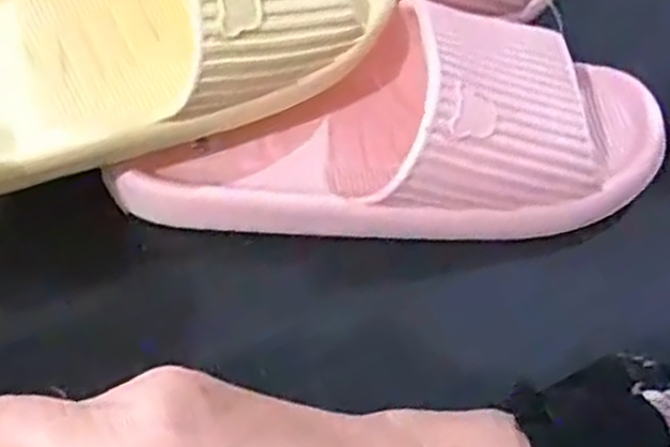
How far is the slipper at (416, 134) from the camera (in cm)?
37.1
